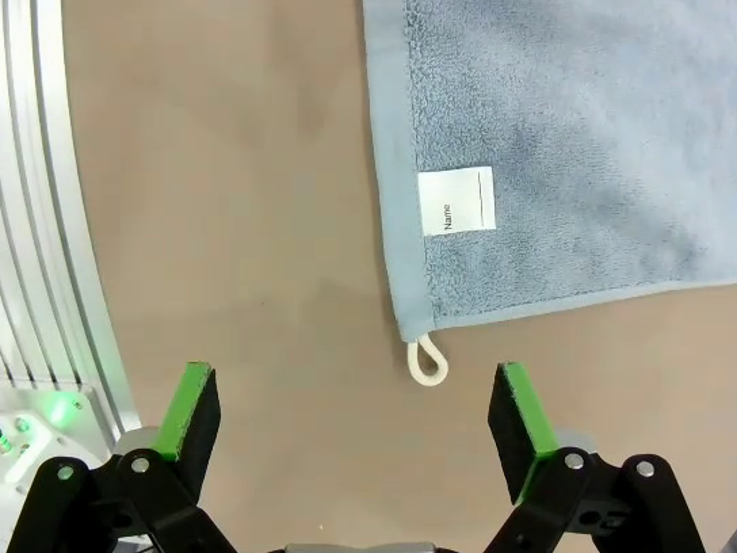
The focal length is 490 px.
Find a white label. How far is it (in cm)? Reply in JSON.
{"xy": [455, 197], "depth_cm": 22.3}
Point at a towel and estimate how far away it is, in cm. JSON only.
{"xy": [571, 61], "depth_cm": 20.1}
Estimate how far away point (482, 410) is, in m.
0.270
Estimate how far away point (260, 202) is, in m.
0.222
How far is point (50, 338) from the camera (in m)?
0.405
